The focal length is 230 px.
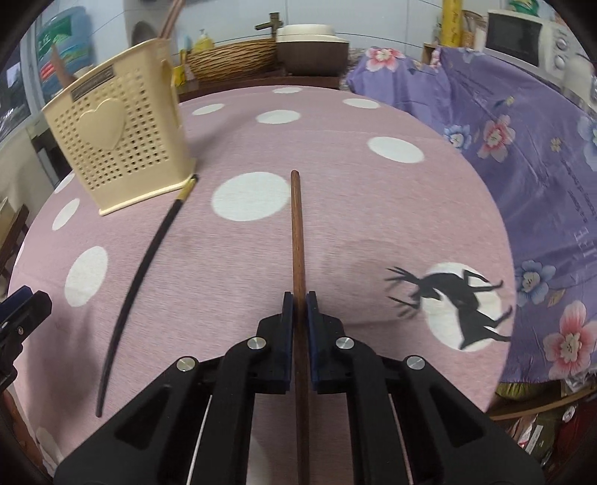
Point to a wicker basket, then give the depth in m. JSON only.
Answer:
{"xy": [235, 60], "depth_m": 0.583}

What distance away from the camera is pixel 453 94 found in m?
0.591

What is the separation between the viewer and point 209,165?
0.239m

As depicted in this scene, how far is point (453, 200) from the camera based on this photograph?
188mm

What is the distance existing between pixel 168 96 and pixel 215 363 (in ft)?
0.706

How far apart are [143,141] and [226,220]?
116mm

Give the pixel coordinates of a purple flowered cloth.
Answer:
(530, 156)

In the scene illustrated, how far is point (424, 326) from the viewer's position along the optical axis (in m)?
0.116

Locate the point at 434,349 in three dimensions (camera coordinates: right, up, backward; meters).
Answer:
(0.079, -0.064, -0.106)

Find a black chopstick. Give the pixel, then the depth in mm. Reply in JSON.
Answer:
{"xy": [141, 272], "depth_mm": 147}

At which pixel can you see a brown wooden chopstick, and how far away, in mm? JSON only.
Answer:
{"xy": [297, 231], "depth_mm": 164}

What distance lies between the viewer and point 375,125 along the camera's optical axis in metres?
0.302

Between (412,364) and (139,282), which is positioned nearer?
(412,364)

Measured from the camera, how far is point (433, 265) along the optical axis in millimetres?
144

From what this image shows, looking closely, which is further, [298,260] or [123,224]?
[123,224]

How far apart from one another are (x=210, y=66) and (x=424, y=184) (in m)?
0.805

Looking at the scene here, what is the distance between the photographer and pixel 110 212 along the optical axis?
19.9 cm

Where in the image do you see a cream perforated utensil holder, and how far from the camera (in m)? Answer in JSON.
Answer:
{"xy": [123, 138], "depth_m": 0.153}

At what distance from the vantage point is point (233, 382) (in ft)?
0.184

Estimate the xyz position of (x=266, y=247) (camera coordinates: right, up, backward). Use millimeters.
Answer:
(-22, -5, -160)

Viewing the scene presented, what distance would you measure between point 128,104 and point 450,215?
0.995 feet

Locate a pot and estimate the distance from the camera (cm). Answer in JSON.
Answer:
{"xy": [313, 44], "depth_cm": 49.2}

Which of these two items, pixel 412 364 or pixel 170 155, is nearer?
pixel 412 364
